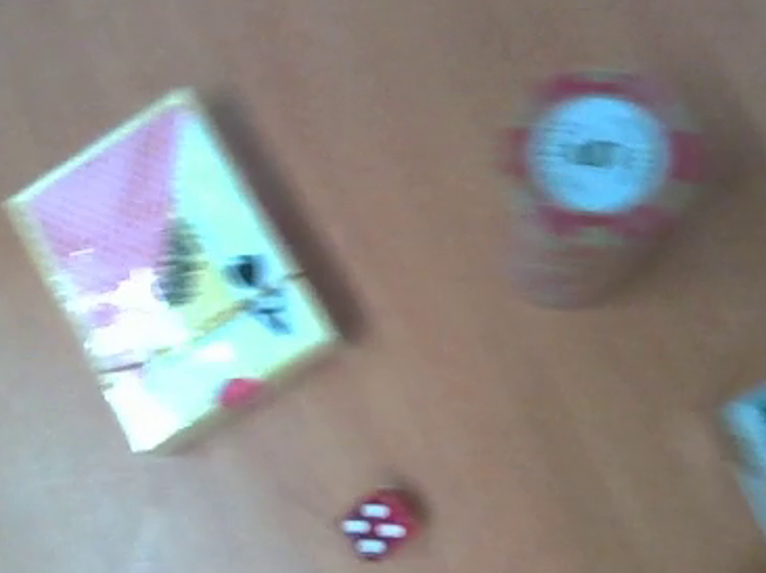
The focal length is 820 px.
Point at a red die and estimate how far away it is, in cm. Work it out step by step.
Location: (381, 521)
Edges: (365, 500), (398, 544)
Size in the image = sqrt((398 - 365)**2 + (544 - 500)**2) = 55 px
Physical size ~ 1.5 cm
Distance from the camera = focal length * physical size / size in the image = 820 * 1.5 / 55 = 22.4 cm
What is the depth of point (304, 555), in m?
0.244
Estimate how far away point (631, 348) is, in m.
0.236
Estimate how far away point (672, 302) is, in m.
0.235
